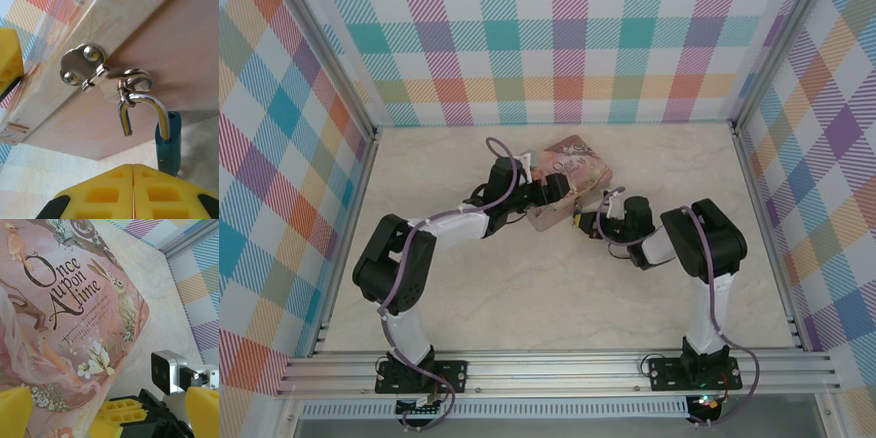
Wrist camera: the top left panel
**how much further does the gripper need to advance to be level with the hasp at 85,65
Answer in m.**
Still 0.007 m.

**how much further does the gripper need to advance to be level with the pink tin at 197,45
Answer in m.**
Still 0.006 m.

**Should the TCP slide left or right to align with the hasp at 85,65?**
Looks like left.

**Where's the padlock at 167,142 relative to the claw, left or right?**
Right, as far as I can tell.

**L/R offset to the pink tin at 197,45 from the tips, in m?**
About 0.024 m to the right, I think.

